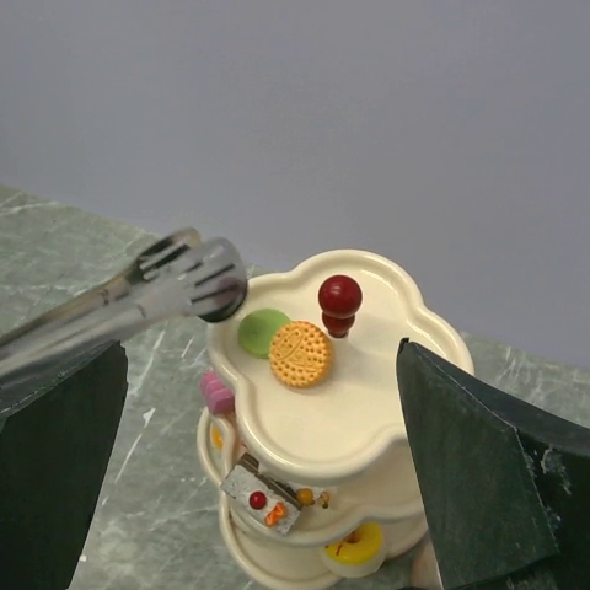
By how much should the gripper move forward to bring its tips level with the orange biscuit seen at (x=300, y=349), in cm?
11.3 centimeters
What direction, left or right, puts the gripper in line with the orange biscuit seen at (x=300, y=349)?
right
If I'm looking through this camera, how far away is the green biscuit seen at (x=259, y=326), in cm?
38.6 centimeters
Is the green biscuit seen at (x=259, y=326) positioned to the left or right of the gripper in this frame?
left
